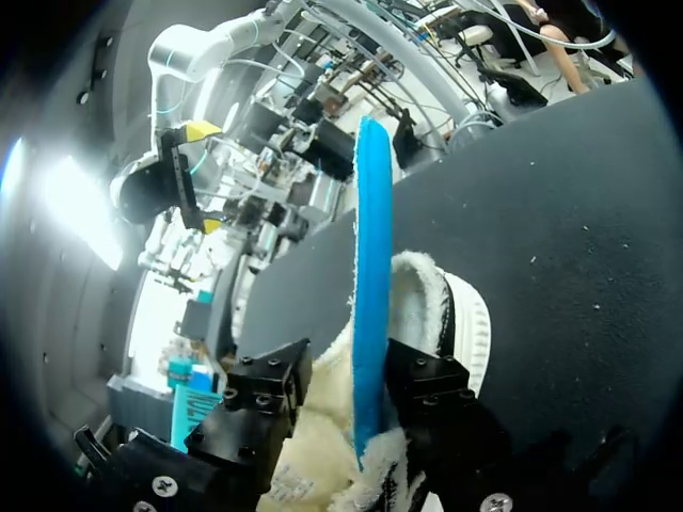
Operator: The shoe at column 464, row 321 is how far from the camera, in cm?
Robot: around 10.8 cm
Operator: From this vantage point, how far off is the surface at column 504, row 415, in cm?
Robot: around 8.3 cm
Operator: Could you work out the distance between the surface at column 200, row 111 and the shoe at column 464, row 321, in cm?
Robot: around 467.8 cm
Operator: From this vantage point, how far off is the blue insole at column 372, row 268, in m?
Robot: around 0.085 m
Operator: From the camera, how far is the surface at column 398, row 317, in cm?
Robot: around 13.6 cm
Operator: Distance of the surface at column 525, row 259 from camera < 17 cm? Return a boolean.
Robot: true
